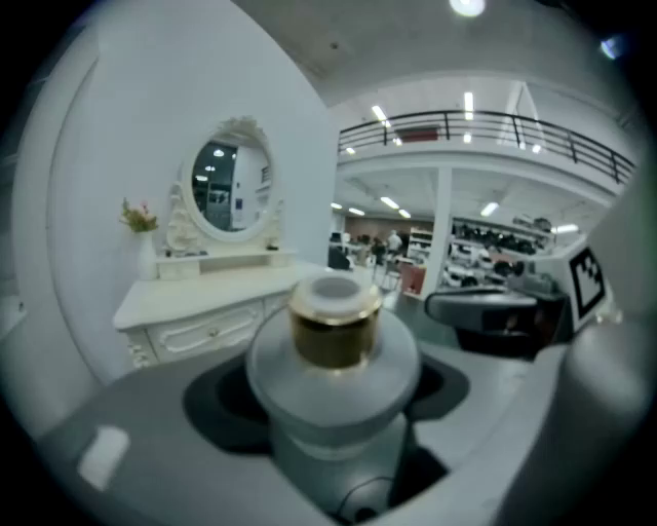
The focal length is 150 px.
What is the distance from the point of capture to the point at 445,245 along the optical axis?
2227 millimetres

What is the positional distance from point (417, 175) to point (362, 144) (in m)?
1.352

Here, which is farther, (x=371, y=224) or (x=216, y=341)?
(x=371, y=224)

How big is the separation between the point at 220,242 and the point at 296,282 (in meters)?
0.460

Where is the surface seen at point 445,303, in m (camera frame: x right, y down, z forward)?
(0.111, 0.039, 0.126)

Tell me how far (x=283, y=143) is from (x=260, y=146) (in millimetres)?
171

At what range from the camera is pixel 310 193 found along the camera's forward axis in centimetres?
116.2

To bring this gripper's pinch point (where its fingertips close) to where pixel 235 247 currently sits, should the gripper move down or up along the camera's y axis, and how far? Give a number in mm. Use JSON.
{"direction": "up", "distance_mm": 141}

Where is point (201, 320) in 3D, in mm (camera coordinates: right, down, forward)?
(-377, 168, 366)

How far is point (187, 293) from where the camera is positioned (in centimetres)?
41.6

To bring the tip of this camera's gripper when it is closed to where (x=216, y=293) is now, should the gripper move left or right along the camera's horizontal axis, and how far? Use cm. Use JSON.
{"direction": "left", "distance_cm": 39.9}

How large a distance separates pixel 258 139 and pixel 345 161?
3019 millimetres

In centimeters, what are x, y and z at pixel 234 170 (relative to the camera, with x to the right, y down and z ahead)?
(-51.4, -50.4, 68.8)

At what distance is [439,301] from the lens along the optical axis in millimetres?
133

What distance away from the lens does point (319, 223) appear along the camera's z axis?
133.4 centimetres

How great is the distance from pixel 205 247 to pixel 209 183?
1.062 feet

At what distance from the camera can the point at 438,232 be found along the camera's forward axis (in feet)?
7.457

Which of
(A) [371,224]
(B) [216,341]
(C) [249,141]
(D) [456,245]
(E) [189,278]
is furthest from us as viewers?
(A) [371,224]

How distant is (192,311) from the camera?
0.343 metres

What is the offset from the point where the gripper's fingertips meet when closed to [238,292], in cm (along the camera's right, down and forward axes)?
(-33.1, 5.1, 39.0)

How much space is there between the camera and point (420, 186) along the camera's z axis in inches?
130.74

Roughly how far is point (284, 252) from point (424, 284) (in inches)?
102.92

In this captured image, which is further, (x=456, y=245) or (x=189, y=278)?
(x=456, y=245)

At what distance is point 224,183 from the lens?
0.671 metres

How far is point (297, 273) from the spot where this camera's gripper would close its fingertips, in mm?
712

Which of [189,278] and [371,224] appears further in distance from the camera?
[371,224]

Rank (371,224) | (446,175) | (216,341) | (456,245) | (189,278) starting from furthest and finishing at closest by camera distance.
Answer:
(371,224), (456,245), (446,175), (189,278), (216,341)
